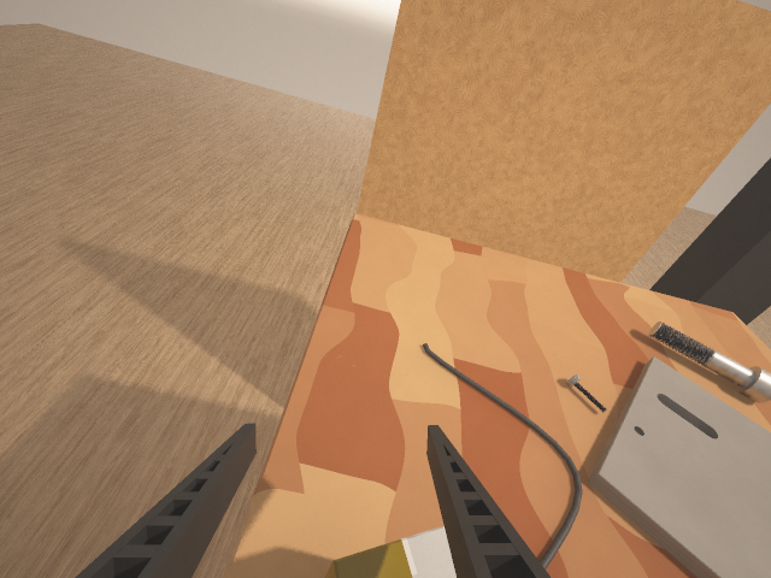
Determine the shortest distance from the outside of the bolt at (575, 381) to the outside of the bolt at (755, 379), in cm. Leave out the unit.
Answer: 14
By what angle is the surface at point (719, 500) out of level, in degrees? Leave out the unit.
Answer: 0
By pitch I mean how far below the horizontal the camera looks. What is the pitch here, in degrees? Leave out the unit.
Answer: 38
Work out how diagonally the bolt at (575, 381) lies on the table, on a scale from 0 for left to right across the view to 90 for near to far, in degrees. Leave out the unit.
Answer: 57
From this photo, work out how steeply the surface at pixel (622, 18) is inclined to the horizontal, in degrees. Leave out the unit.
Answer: 90
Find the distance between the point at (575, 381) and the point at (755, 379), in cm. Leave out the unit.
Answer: 20
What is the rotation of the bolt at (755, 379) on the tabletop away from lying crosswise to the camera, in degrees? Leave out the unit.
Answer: 37
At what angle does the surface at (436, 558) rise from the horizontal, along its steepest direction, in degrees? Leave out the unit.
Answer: 0
